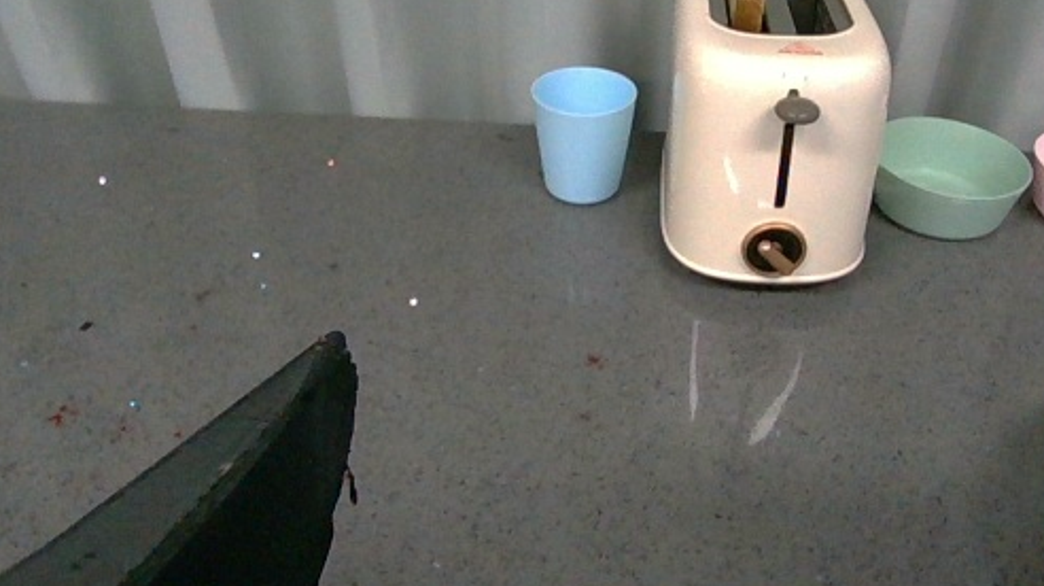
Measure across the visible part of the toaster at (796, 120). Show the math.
Actual span ≈ 12.9 cm
Edges: (669, 110), (882, 127)
Span in the image = sqrt((882 - 669)^2 + (127 - 110)^2) = 214 px
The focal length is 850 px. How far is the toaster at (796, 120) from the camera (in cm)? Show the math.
Depth = focal length * actual span / span in the image = 850 * 12.9 / 214 = 51.2 cm
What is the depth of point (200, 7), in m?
0.705
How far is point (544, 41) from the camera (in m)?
0.703
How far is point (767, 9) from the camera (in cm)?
56.7
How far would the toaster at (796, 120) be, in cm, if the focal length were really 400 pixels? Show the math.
Depth = focal length * actual span / span in the image = 400 * 12.9 / 214 = 24.1 cm
